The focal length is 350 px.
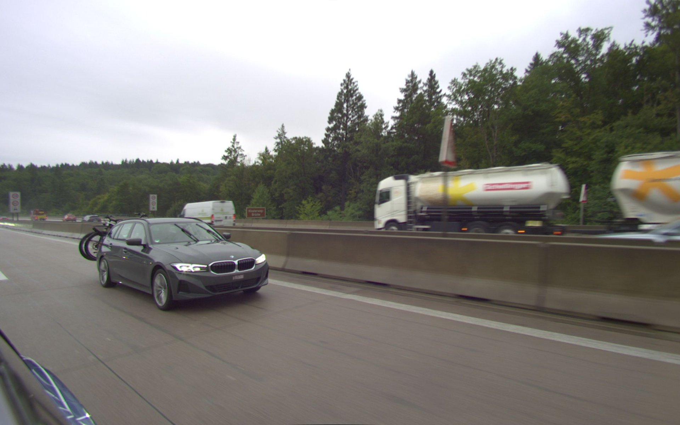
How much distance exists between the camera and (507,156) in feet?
164

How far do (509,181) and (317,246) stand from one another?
1151 cm

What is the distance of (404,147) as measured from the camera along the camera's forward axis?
63.0 meters

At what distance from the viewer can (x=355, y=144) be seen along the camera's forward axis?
69.0 meters

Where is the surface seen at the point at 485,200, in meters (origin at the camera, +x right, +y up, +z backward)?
(7.20, 0.52, -16.85)

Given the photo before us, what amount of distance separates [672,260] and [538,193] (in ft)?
38.8

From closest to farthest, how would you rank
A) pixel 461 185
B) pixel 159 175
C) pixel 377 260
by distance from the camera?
1. pixel 377 260
2. pixel 461 185
3. pixel 159 175

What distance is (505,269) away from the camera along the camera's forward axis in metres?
5.78

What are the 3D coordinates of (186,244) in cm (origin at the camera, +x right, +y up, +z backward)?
(-329, -72, -782)

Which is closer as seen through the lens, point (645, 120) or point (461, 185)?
point (461, 185)

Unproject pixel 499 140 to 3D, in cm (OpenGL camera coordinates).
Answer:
(2303, 963, -4940)

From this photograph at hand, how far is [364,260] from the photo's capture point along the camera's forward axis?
302 inches

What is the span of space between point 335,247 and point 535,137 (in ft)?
187

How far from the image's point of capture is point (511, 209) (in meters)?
16.1

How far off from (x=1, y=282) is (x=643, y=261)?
487 inches

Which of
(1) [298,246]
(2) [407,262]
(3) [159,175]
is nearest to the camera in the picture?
(2) [407,262]

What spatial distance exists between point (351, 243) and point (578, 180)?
38.4 ft

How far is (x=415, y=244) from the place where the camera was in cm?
688

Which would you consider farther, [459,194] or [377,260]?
[459,194]

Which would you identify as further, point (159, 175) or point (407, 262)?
point (159, 175)

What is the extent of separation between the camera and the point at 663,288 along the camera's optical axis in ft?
14.9

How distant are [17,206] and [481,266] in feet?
216

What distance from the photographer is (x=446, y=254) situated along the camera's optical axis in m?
6.44
